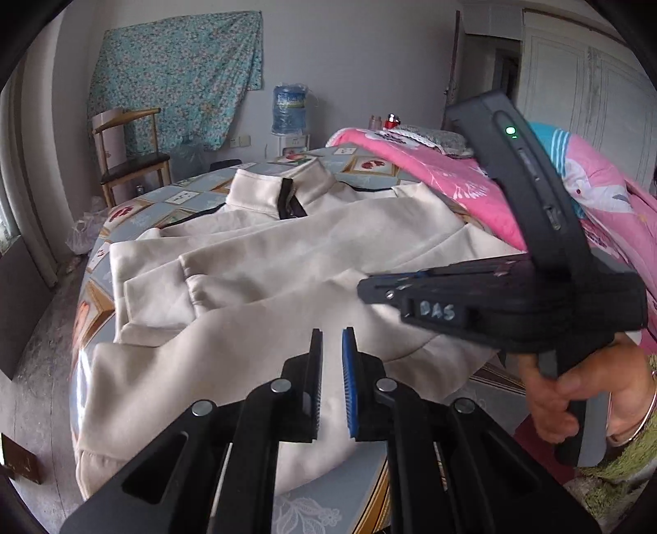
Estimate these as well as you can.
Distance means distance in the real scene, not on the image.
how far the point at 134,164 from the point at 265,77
My estimate is 45.6 in.
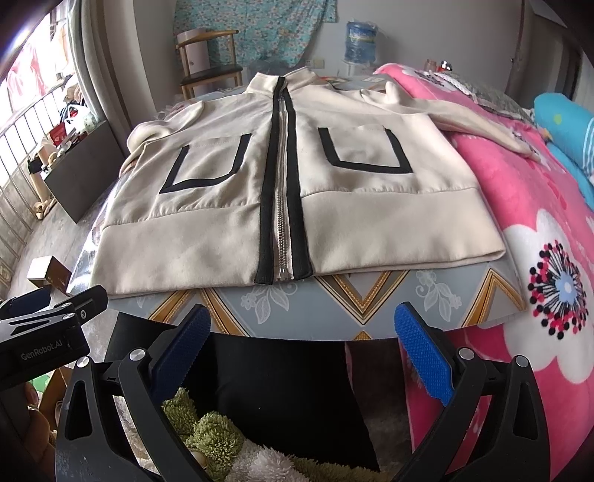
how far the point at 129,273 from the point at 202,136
My estimate is 5.0 in.
